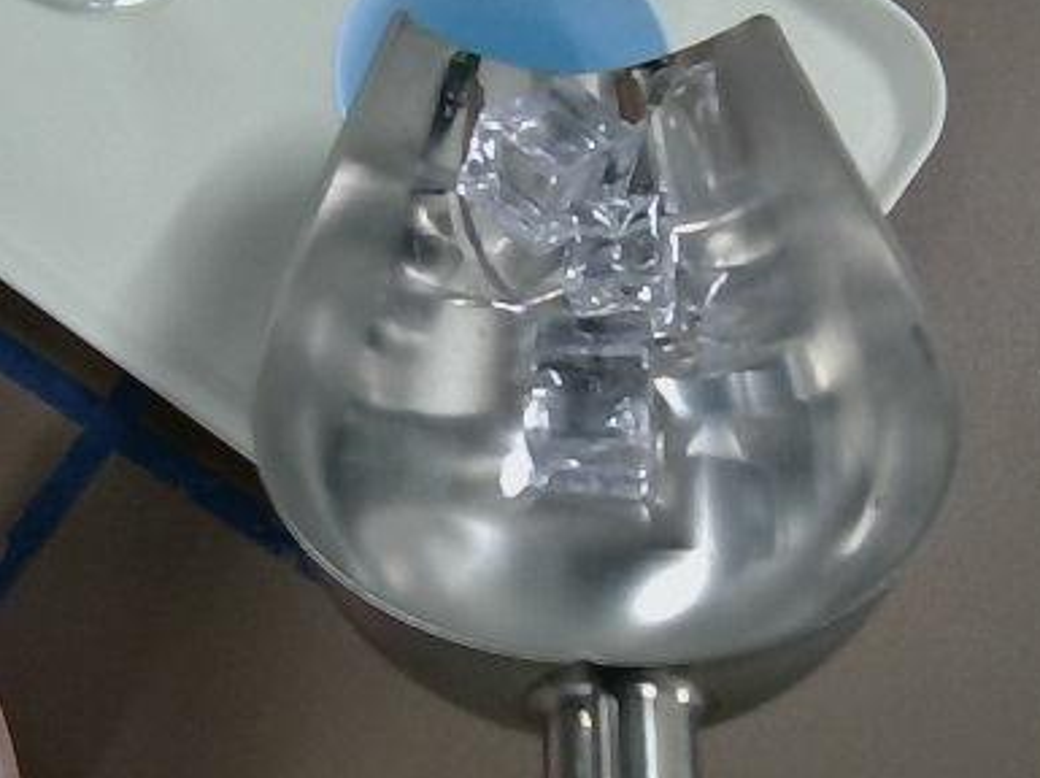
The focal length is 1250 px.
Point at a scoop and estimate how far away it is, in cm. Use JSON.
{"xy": [614, 622], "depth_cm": 14.9}
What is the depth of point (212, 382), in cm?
34.4
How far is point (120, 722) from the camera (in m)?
0.33
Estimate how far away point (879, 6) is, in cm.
37.5
